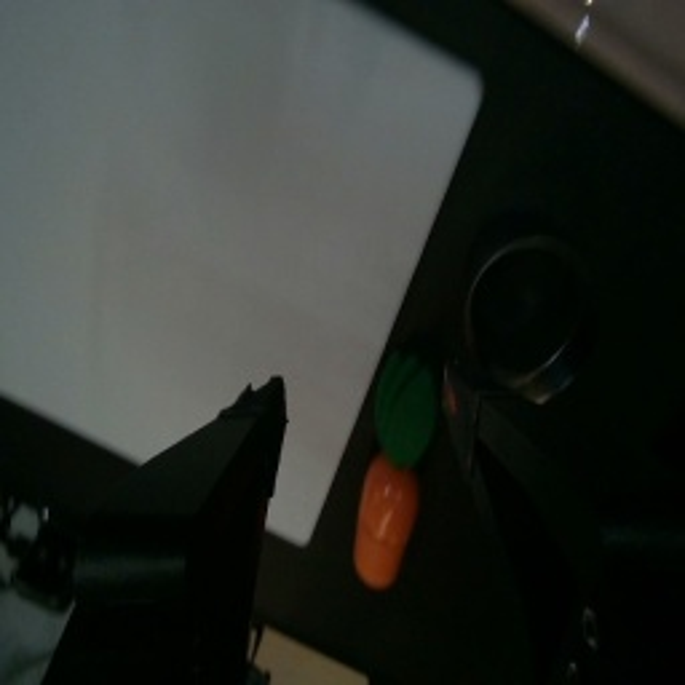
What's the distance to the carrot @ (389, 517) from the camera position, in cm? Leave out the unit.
27.6

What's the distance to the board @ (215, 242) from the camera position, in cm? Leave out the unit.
26.7

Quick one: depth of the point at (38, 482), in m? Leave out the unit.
0.397

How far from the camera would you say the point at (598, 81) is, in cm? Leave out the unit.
19.4

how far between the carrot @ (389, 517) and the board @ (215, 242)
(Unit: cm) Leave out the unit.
17.5

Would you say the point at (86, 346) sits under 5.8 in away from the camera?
No.

